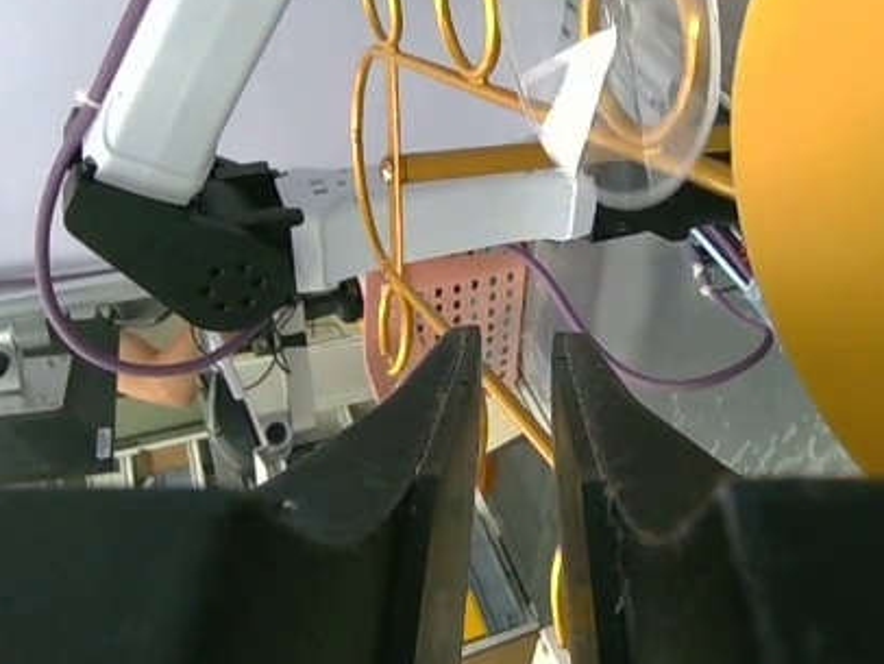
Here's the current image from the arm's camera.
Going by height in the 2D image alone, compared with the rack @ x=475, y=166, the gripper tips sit lower.
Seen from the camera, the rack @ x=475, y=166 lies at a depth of 30.0 cm.
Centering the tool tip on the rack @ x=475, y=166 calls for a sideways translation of 1.6 cm left.
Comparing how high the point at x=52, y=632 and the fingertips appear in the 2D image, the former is lower.
